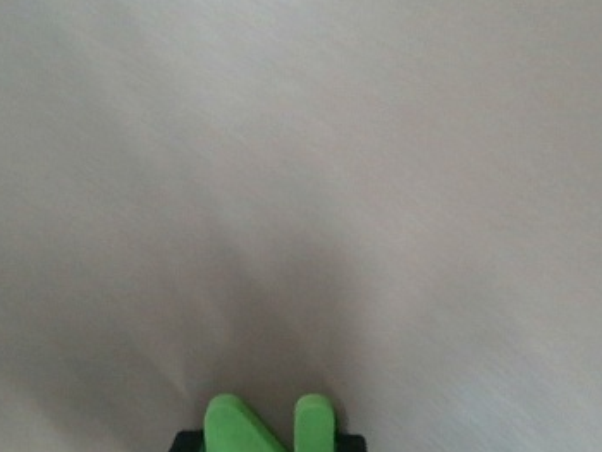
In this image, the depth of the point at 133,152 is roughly 6.0 inches.
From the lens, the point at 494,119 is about 6.1 inches away.
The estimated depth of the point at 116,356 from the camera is 6.2 inches.
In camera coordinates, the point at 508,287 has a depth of 6.3 inches.
